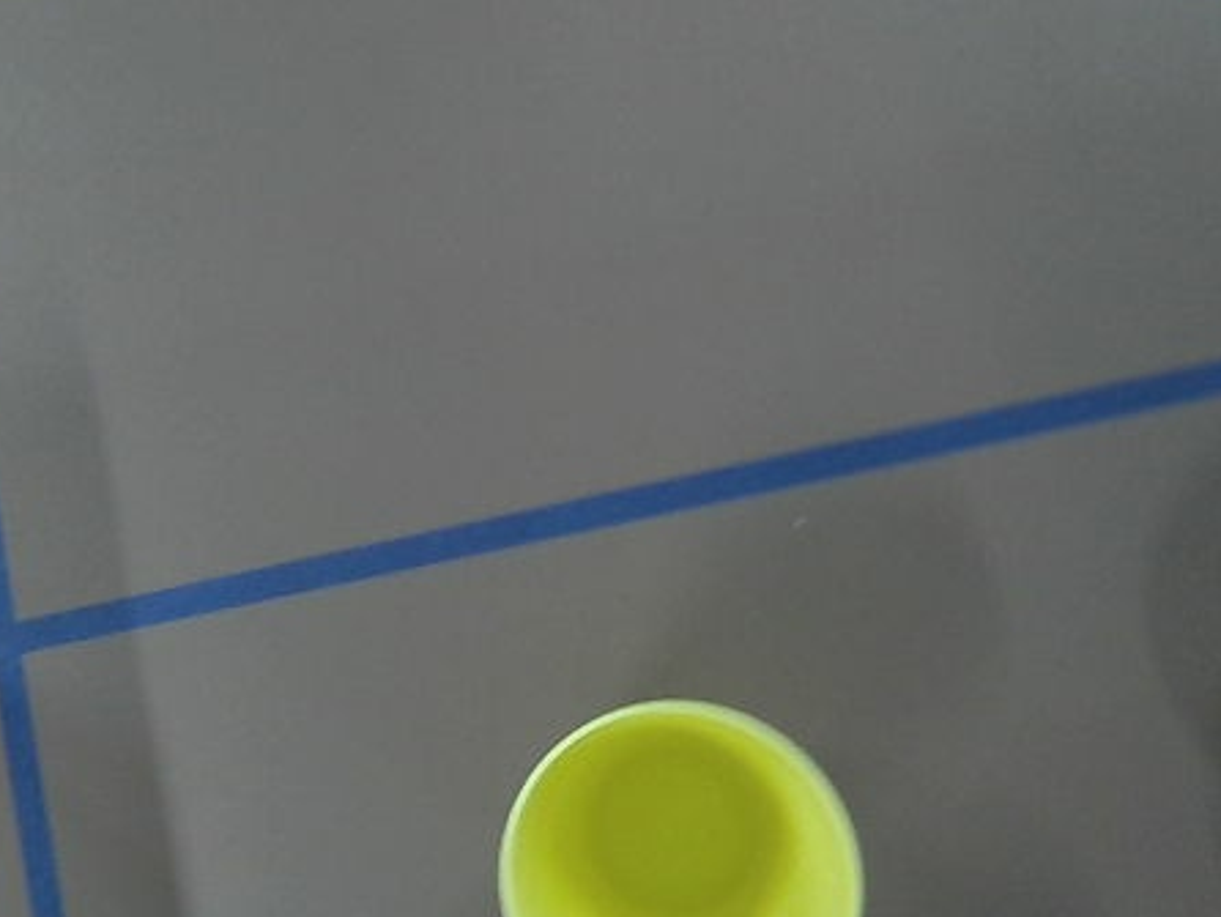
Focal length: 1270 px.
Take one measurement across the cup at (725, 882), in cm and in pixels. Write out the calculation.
Physical span ≈ 8.4 cm
Opposite edges: (499, 882), (863, 882)
Span in the image = 863 - 499 = 364 px
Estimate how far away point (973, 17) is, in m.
0.347
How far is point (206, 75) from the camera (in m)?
0.380
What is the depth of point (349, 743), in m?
0.362
